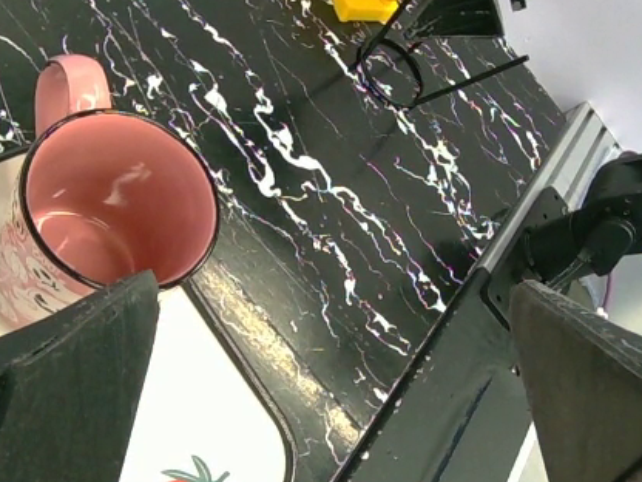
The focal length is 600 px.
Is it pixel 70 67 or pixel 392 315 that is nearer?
pixel 70 67

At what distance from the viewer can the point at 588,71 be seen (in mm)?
781

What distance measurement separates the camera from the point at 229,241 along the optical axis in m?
0.426

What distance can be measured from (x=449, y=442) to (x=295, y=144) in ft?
0.872

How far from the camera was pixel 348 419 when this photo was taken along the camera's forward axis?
43.2 cm

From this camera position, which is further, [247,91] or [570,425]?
[247,91]

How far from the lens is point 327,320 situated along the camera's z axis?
45.0cm

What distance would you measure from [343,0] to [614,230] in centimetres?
32.5

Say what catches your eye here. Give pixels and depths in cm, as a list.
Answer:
- cup (110, 209): 34.7 cm

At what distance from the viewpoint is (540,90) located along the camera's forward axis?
74.7 cm

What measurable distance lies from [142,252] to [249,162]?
0.445 ft

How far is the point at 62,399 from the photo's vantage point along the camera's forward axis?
0.100 m

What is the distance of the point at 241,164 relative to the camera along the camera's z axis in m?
0.454

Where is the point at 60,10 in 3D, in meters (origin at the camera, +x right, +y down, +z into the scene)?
(-0.180, -0.159, 0.413)

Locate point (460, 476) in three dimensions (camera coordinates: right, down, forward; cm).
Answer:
(10.8, 18.1, 46.5)

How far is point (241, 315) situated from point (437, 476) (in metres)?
0.194

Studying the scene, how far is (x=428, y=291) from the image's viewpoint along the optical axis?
0.518 meters

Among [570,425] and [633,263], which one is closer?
[570,425]
